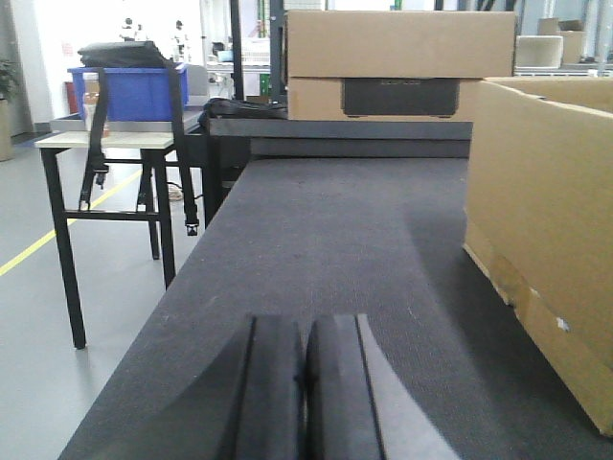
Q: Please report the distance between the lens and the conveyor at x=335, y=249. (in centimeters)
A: 58.5 cm.
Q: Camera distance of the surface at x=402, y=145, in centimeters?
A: 104.6 cm.
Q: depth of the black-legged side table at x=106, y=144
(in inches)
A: 56.5 in.
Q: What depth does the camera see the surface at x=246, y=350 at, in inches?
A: 3.5 in.
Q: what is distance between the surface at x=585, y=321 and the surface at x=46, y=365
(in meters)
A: 1.769 m.
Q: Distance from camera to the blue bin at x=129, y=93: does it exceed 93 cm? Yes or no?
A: Yes.
